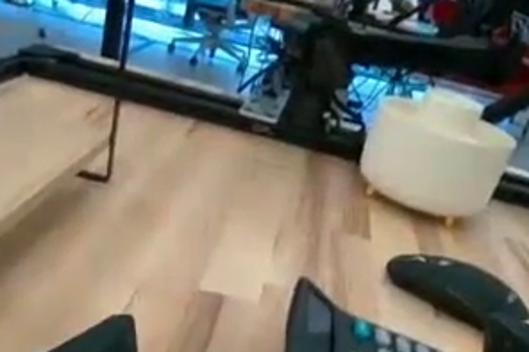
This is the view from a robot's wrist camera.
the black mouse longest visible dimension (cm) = 11.8
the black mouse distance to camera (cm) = 48.9
